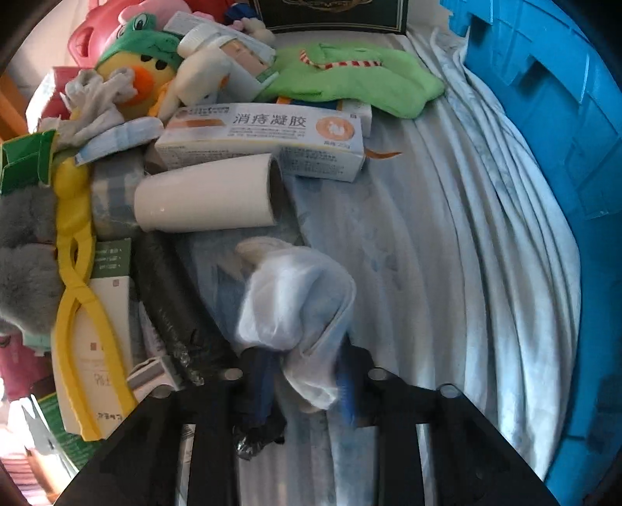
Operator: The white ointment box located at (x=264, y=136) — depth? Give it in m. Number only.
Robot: 0.138
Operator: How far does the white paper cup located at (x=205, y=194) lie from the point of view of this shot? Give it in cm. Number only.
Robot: 12.8
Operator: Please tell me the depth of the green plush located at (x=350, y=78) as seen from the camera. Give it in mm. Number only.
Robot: 163
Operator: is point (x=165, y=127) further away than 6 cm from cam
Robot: yes
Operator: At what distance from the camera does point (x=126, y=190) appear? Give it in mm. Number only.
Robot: 132
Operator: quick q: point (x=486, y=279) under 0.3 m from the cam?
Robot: yes
